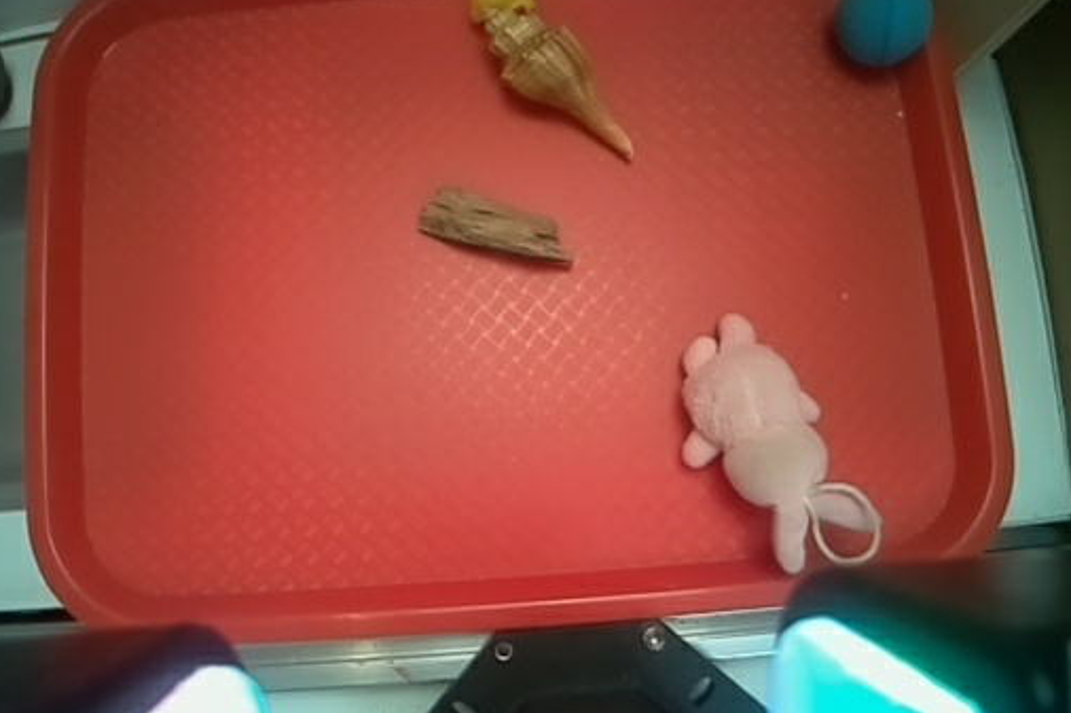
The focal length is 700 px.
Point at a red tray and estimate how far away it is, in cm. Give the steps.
Pixel: (310, 436)
Edges: (28, 314), (983, 245)
Apparent span = sqrt((983 - 28)**2 + (314 - 245)**2) = 957 px
Actual span ~ 43.3 cm
Depth = focal length * actual span / apparent span = 700 * 43.3 / 957 = 31.7 cm
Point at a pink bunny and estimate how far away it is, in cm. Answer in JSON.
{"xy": [754, 428], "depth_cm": 29.3}
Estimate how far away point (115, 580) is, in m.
0.30
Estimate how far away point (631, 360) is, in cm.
31.7
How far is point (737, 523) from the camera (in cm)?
31.0
